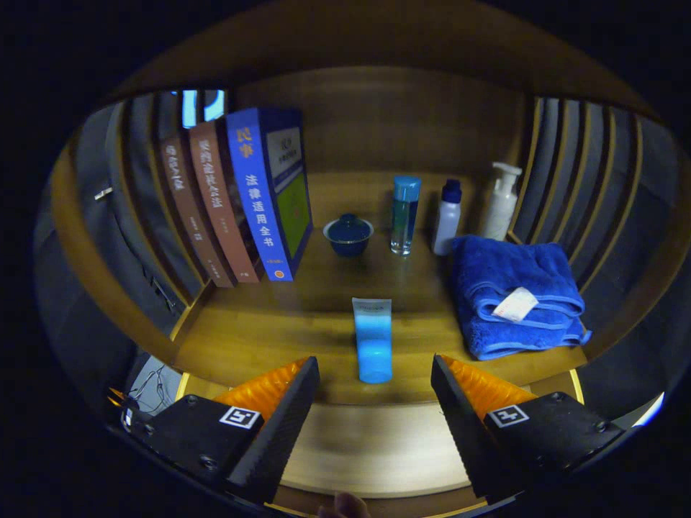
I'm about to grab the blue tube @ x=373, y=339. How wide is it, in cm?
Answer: Approximately 3.6 centimeters.
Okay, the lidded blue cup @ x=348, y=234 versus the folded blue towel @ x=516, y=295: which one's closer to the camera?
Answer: The folded blue towel.
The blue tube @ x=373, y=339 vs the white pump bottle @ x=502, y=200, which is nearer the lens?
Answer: The blue tube.
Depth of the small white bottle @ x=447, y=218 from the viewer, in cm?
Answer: Approximately 33.1 centimeters.
